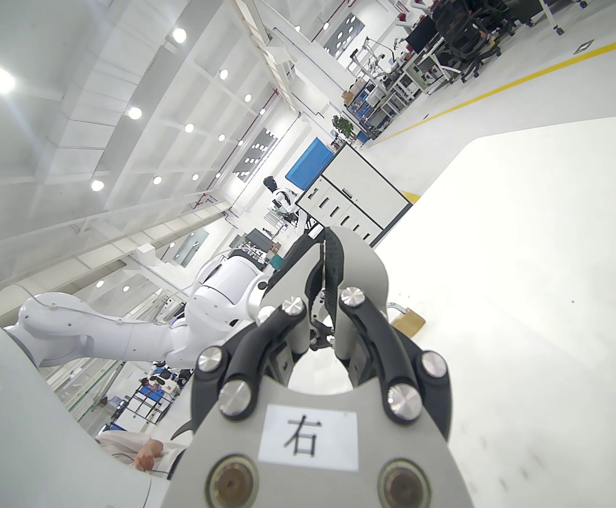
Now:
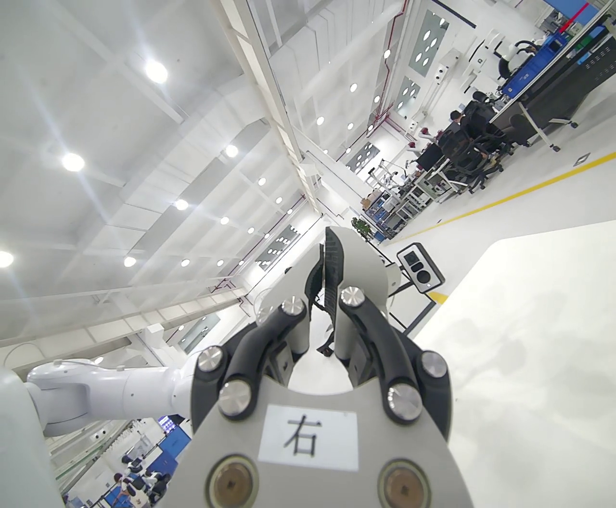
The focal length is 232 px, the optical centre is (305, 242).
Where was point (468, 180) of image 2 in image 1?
[462, 66]
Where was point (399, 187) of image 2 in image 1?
[386, 75]
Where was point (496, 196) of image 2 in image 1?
[488, 86]
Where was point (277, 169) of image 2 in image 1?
[240, 55]
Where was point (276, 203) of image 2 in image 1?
[245, 102]
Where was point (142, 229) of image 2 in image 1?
[98, 147]
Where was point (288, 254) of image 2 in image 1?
[267, 163]
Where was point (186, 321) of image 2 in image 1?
[175, 238]
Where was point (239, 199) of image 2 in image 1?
[202, 100]
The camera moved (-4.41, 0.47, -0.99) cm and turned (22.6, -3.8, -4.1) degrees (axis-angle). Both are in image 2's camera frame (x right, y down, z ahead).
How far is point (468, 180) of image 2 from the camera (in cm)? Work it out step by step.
Same point in image 1: (462, 66)
Lens distortion: too large to triangulate
Depth by eye ≈ 423.9 cm
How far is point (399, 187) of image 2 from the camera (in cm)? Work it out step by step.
Same point in image 1: (386, 75)
Lens distortion: too large to triangulate
Depth by eye ≈ 593.6 cm
